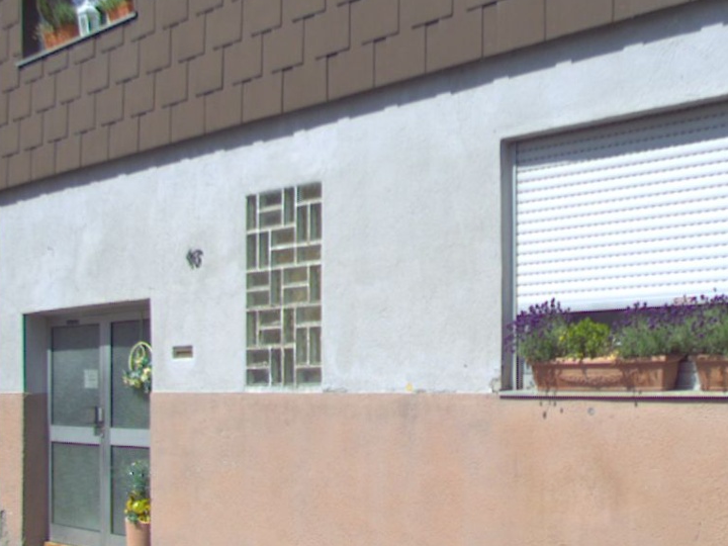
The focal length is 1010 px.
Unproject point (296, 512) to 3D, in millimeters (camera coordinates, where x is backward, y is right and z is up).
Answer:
(-6177, -413, -1442)

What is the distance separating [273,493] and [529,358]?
2157mm

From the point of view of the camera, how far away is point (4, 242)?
9.12m

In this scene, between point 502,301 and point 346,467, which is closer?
point 502,301

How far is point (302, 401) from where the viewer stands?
6248 millimetres

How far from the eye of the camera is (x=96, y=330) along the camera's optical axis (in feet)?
27.4

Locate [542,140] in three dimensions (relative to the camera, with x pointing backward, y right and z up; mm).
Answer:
(-5338, 941, 675)

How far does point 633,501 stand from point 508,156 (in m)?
1.89

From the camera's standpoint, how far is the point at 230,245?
271 inches

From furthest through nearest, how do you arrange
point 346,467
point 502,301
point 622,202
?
point 346,467 > point 502,301 > point 622,202

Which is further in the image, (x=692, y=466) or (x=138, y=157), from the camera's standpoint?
(x=138, y=157)

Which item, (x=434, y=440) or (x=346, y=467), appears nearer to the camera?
(x=434, y=440)

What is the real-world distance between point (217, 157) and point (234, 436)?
185cm

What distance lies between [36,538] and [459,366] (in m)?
5.08

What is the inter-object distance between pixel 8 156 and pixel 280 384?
12.6 ft

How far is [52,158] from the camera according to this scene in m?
8.44

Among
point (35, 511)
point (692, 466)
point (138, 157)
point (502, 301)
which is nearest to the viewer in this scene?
point (692, 466)

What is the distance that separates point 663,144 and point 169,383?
13.0ft

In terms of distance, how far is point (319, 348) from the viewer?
630 centimetres

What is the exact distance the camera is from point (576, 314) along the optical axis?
5.14 meters

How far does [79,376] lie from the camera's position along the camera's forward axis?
8.89 m

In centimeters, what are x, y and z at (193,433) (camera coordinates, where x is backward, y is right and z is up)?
(-703, -117, -109)

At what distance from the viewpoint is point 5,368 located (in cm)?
902
